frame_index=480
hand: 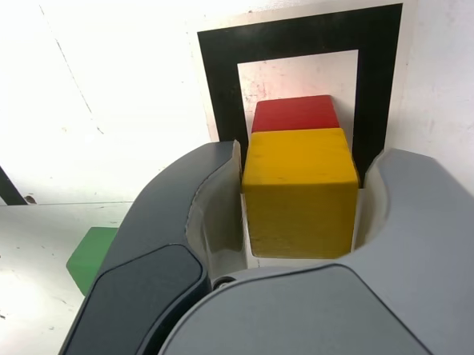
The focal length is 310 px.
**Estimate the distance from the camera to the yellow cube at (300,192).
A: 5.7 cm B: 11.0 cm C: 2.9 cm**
B

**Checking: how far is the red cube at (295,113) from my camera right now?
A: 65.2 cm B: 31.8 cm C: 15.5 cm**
C

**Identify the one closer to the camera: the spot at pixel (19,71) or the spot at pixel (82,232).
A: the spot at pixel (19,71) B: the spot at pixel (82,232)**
A

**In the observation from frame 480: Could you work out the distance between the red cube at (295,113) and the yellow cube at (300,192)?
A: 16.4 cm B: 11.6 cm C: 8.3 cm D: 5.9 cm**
D

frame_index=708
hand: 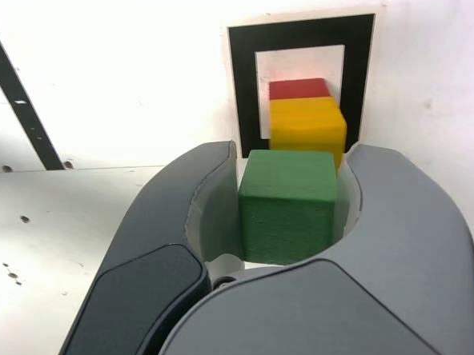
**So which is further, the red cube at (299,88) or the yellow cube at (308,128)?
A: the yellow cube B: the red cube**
B

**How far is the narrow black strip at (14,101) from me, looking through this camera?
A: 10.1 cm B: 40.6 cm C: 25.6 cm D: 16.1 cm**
C

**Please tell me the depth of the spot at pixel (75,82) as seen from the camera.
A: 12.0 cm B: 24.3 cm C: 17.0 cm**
B

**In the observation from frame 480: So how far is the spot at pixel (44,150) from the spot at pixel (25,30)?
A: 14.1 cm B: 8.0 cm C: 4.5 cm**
B

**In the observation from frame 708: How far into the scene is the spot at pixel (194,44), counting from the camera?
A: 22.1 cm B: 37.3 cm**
A

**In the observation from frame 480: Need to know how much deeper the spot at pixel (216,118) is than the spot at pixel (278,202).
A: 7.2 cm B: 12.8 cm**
A

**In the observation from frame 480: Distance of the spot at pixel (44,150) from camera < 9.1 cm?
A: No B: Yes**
A

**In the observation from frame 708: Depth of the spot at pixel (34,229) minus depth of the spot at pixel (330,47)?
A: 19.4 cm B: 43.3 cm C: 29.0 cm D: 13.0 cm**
D

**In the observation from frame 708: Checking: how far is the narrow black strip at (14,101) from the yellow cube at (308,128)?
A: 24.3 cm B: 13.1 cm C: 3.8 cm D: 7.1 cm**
A

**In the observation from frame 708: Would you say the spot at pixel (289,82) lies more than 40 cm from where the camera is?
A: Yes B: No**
B

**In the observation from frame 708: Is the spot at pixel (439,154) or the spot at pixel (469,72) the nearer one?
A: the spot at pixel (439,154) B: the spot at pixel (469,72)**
B

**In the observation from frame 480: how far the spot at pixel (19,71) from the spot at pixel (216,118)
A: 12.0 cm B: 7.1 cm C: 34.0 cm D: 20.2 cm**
A

